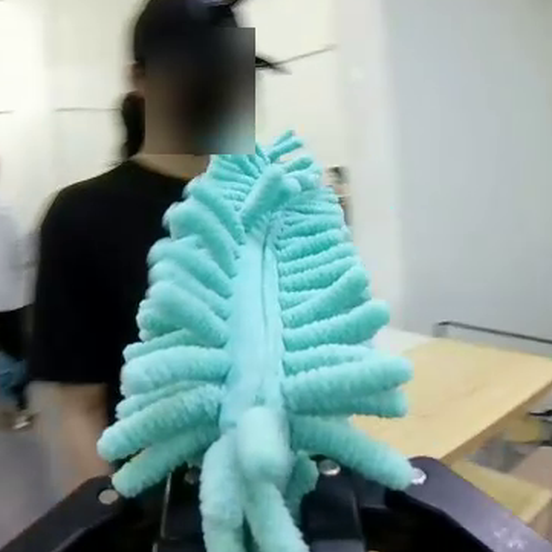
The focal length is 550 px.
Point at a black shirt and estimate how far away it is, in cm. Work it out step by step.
Location: (101, 225)
Edges: (59, 381), (127, 161)
Span in pixels = √((127 - 59)² + (381 - 161)²) = 230 px
Physical span ≈ 31.7 cm
Depth = focal length × physical span / span in pixels = 550 × 31.7 / 230 = 75.8 cm
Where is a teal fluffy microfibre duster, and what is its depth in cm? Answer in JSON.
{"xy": [251, 367], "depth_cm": 10.2}
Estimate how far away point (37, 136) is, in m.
5.706
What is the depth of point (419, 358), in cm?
62.1
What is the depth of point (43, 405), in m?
3.540
